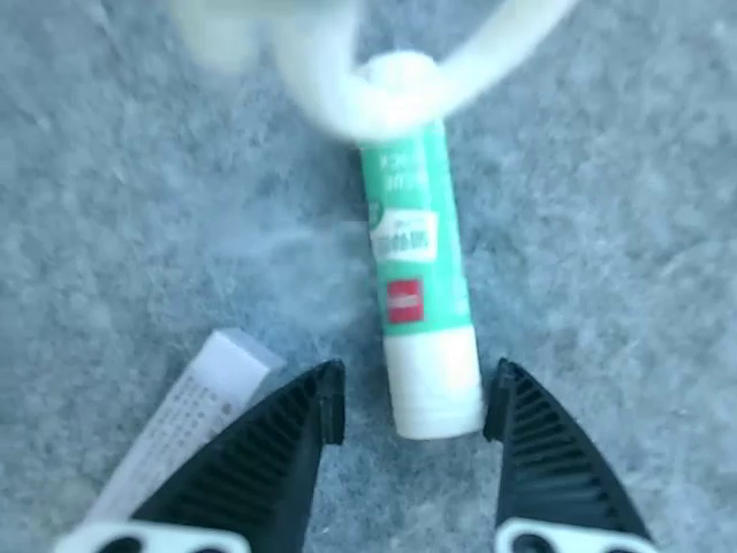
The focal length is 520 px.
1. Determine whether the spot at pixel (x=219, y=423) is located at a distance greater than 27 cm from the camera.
Nope.
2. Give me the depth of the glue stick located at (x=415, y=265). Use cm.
Its depth is about 12.6 cm.
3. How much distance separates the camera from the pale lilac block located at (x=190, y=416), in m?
0.126 m.
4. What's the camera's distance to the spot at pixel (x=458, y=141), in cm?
The depth is 14.0 cm.
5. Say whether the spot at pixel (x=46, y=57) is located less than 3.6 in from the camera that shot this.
Nope.
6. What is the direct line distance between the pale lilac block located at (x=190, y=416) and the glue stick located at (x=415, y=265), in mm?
Straight line: 65 mm.
